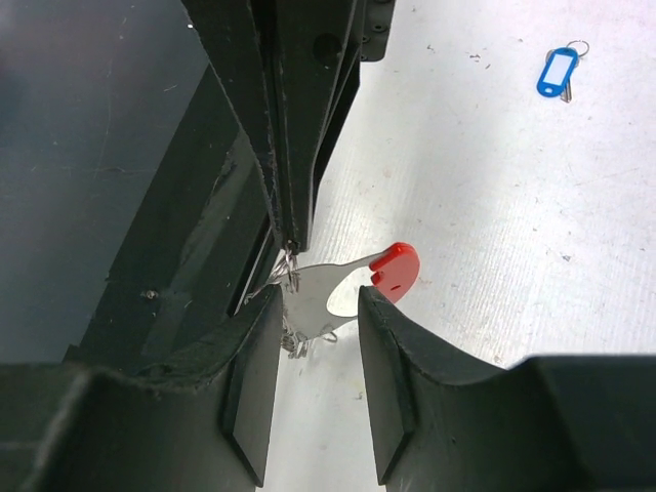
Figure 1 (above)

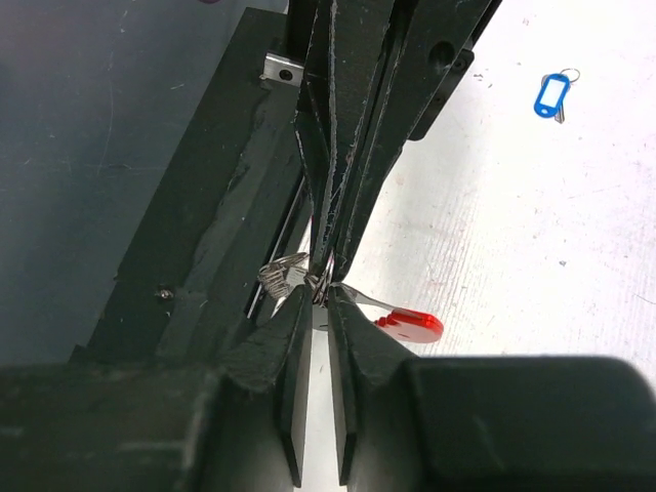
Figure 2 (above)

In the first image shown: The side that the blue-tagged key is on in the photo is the right.
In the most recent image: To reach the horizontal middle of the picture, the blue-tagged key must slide left.
